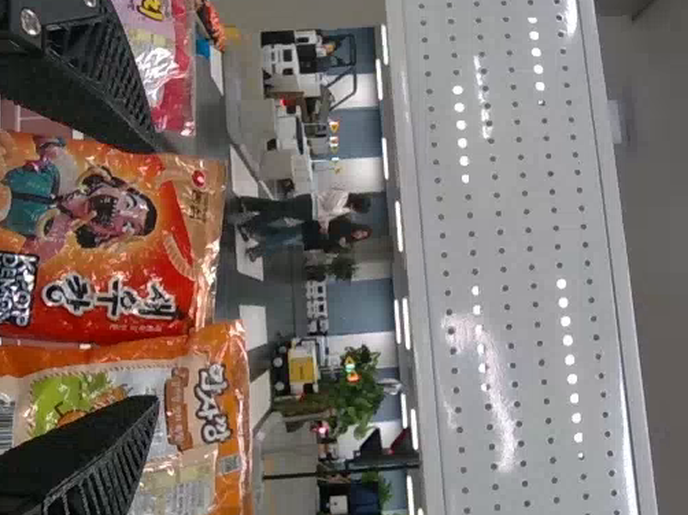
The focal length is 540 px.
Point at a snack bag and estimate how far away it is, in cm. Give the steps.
Position in the image: (55, 240)
Opposite edges: (67, 339), (72, 141)
Size in the image = sqrt((72 - 67)^2 + (339 - 141)^2) = 198 px
True size ≈ 14.4 cm
Distance from the camera = focal length * true size / size in the image = 540 * 14.4 / 198 = 39.3 cm
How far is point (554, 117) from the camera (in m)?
0.471
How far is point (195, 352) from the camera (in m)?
0.406
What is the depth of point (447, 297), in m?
0.448
